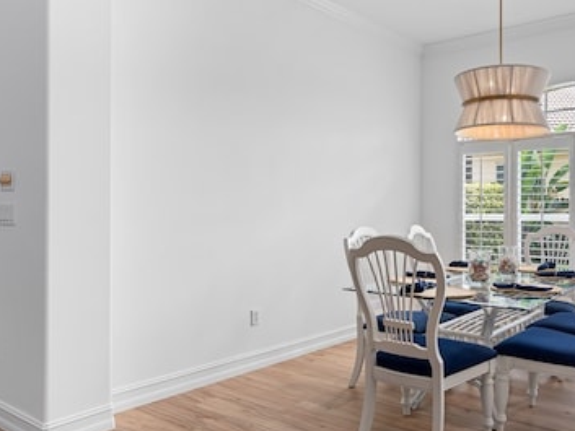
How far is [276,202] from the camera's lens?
4.40 m

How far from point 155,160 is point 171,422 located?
1.59 m

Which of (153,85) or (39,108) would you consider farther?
(153,85)

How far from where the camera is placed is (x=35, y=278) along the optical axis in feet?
9.64

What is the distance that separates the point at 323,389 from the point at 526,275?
156cm

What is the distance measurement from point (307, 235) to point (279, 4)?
190 cm

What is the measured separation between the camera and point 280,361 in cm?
435

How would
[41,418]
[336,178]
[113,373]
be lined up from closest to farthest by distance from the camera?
1. [41,418]
2. [113,373]
3. [336,178]

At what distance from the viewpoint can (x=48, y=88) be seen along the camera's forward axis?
9.45ft

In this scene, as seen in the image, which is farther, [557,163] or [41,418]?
[557,163]

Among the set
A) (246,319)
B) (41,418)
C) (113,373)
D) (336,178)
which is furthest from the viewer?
(336,178)

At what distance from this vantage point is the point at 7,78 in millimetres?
3162

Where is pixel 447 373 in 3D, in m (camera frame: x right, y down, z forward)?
(0.76, 0.75, 2.50)

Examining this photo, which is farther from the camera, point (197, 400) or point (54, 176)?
point (197, 400)

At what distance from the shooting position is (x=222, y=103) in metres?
4.00

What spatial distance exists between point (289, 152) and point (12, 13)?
82.1 inches

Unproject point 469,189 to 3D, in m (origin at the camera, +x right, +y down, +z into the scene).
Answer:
(1.92, -0.27, 5.51)

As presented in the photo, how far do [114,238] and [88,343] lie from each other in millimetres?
660

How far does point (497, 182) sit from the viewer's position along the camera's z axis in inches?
209

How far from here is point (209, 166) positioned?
392 cm

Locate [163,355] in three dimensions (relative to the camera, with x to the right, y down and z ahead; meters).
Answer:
(-0.78, 0.90, 3.65)

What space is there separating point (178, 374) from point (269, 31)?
2.65 m

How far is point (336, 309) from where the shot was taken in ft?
16.3
